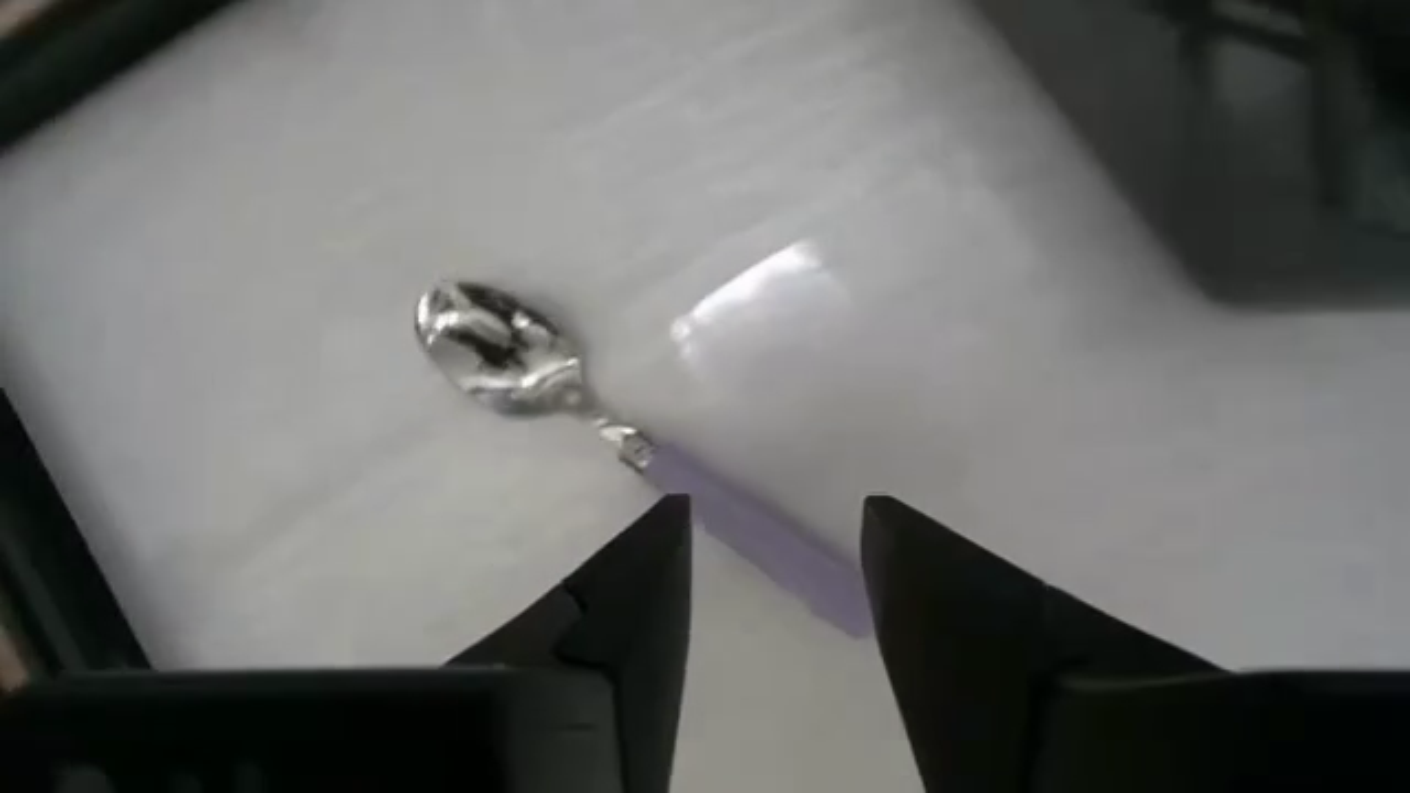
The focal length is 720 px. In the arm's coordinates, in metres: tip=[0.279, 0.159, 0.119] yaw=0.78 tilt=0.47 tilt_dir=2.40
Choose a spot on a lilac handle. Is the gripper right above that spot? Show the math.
Lilac handle: at (765, 538)
Spot straight below the gripper: (756, 510)
Error right in the picture ≈ 0.003 m
Error up in the picture ≈ -0.008 m
Picture right, in the arm's axes = (cos(yaw), sin(yaw)) = (cos(0.78), sin(0.78)) = (0.711, 0.703)
Picture up, in the arm's axes = (-sin(yaw), cos(yaw)) = (-0.703, 0.711)
Move = error right * picture right + error up * picture up = 0.003 * (0.711, 0.703) + (-0.008) * (-0.703, 0.711) = (0.008, -0.004) m
Goal = tip + move = (0.279, 0.159) + (0.008, -0.004) = (0.287, 0.155) m
Distance to move = sqrt(0.008^2 + (-0.004)^2) = 0.009 m
Lined up (within 0.02 m)? 0.009 < 0.02, so yes
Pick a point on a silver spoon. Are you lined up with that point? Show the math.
Silver spoon: at (512, 362)
Spot straight below the gripper: (756, 510)
Error right in the picture ≈ -0.071 m
Error up in the picture ≈ 0.043 m
Picture right, in the arm's axes = (cos(yaw), sin(yaw)) = (cos(0.78), sin(0.78)) = (0.711, 0.703)
Picture up, in the arm's axes = (-sin(yaw), cos(yaw)) = (-0.703, 0.711)
Move = error right * picture right + error up * picture up = -0.071 * (0.711, 0.703) + 0.043 * (-0.703, 0.711) = (-0.081, -0.019) m
Goal = tip + move = (0.279, 0.159) + (-0.081, -0.019) = (0.198, 0.140) m
Distance to move = sqrt((-0.081)^2 + (-0.019)^2) = 0.083 m
Lined up (within 0.02 m)? 0.083 >= 0.02, so no
